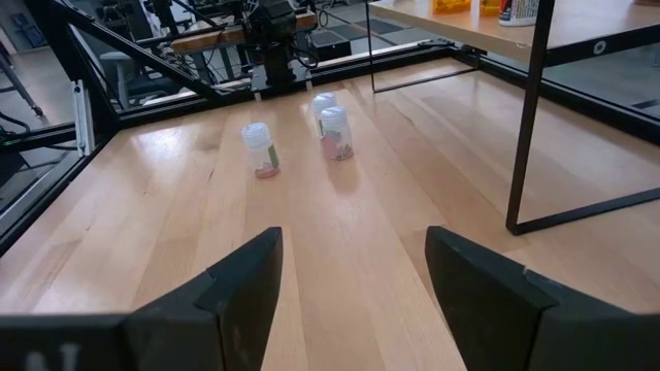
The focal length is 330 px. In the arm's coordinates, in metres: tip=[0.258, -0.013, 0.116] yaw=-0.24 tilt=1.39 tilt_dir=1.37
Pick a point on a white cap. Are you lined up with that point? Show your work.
White cap: pixel (255, 133)
Spot straight below the gripper: below the image
Offset right in the image ≈ -0.110 m
Offset up in the image ≈ 0.285 m
Image right, in the arm's axes = (cos(yaw), sin(yaw)) = (cos(-0.24), sin(-0.24)) = (0.971, -0.238)
Image up, in the arm's axes = (-sin(yaw), cos(yaw)) = (0.238, 0.971)
Move = offset right × image right + offset up × image up = -0.110 × (0.971, -0.238) + 0.285 × (0.238, 0.971) = (-0.039, 0.303) m
Target = tip + move = (0.258, -0.013) + (-0.039, 0.303) = (0.219, 0.290) m
Length of the move = √((-0.039)² + 0.303²) = 0.305 m
Lined up (within 0.02 m)? 0.305 ≥ 0.02, so no
